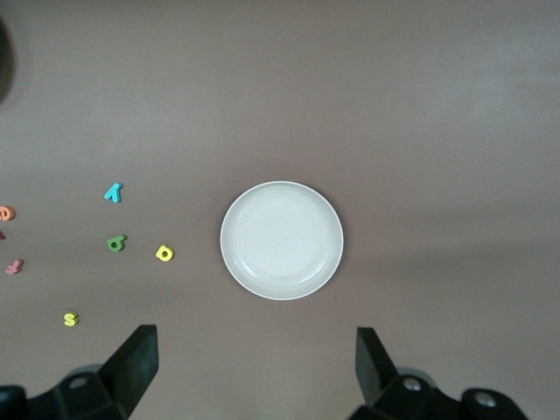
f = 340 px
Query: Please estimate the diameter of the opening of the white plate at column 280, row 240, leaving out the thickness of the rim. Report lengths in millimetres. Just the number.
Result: 187
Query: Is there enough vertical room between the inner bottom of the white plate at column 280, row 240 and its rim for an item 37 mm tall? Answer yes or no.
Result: No
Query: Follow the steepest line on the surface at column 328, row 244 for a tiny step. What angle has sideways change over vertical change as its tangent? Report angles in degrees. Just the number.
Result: 70
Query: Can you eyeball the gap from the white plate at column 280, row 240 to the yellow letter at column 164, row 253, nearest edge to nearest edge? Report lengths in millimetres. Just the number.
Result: 89
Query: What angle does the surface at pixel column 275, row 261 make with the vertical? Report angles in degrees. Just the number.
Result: 88
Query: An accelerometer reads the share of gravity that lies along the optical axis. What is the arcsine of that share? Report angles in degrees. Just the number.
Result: 80
